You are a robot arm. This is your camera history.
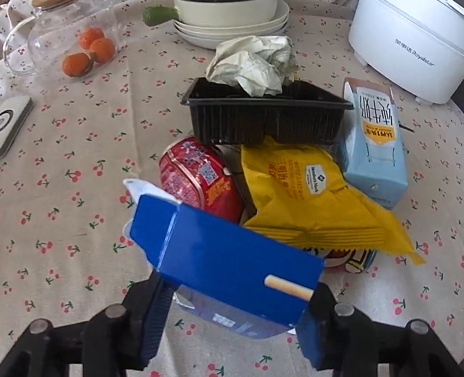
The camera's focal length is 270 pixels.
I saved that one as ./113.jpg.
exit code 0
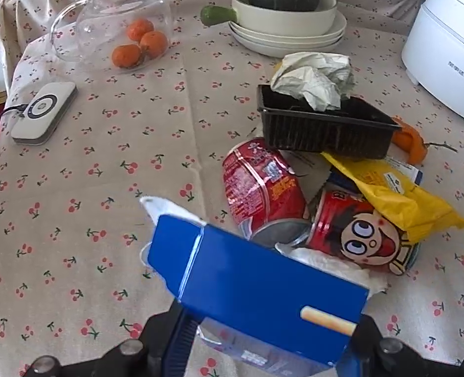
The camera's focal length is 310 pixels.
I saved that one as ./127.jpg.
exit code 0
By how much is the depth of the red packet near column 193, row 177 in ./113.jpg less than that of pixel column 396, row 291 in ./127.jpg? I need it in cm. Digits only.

4.4

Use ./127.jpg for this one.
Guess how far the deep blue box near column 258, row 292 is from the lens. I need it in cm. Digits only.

7.9

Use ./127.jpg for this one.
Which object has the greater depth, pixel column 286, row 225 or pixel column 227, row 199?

pixel column 227, row 199

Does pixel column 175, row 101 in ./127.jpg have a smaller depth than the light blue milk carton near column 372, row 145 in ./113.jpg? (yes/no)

no

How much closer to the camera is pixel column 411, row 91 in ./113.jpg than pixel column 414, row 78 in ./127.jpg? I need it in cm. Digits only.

8.2

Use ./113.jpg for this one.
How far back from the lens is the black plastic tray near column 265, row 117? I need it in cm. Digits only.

16.7

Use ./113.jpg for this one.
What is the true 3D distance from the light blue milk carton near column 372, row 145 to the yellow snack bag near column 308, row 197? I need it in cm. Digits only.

6.8

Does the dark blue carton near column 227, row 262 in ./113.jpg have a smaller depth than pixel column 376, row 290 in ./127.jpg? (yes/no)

yes

